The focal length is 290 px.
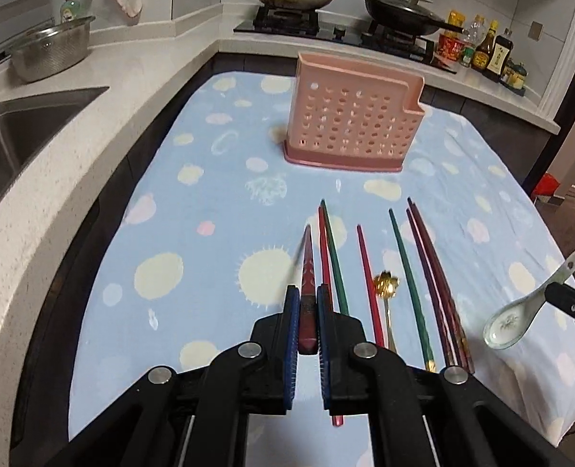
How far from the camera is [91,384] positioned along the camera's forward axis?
18.3 centimetres

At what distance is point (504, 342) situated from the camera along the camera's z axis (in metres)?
0.201

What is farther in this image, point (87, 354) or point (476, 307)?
point (476, 307)

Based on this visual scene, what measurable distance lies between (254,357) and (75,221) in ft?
0.908

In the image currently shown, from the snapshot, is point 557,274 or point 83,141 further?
point 83,141

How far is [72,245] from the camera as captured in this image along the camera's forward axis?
0.245 metres

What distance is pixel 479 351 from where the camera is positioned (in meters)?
0.238

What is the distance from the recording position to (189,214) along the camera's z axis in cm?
31.0

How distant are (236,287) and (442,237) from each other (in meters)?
0.258

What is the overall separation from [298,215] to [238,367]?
27.0 cm

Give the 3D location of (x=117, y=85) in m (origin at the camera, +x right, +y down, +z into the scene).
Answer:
(-0.306, -0.254, 0.409)

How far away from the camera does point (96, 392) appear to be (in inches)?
7.10

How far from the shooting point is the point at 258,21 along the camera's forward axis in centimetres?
80.0

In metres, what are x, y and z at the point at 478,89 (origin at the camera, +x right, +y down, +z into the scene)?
(0.612, -0.462, 0.718)

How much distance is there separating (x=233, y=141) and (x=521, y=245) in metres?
0.471

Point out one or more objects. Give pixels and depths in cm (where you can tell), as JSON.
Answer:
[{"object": "pink perforated plastic holder", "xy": [352, 122], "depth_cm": 35.4}, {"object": "dark red chopstick", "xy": [307, 284]}]

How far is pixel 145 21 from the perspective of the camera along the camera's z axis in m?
0.602

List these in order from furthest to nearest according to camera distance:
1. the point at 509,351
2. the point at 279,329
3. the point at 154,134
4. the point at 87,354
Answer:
the point at 154,134
the point at 509,351
the point at 87,354
the point at 279,329
